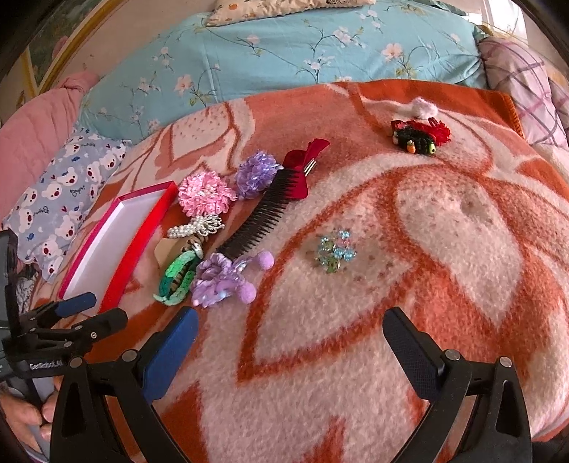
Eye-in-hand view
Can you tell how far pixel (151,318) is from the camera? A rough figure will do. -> Pixel (151,318) sits about 0.23m away.
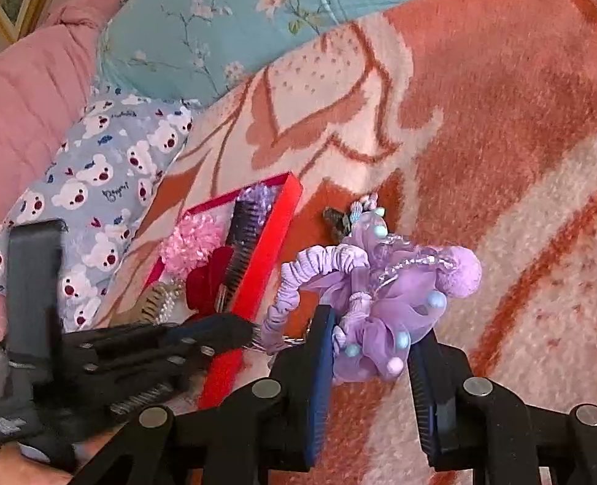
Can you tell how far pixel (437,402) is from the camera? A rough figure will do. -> Pixel (437,402) sits about 0.07m away.
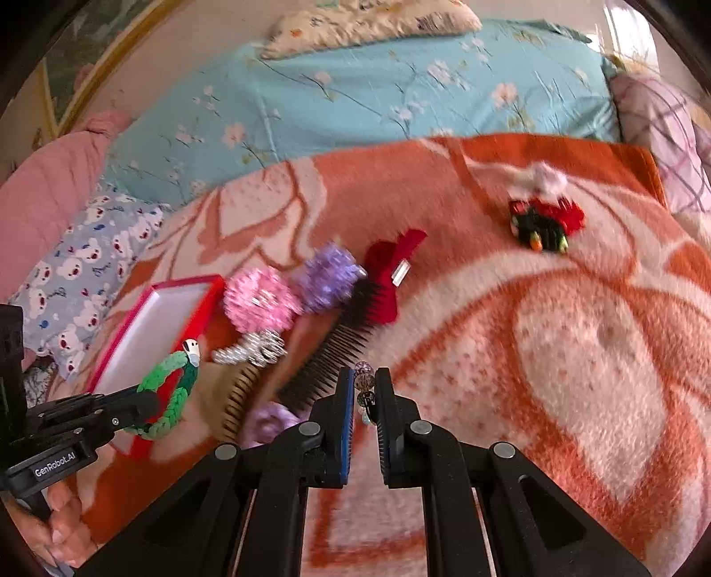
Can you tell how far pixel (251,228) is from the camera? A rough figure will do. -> Pixel (251,228) sits about 0.47m away.
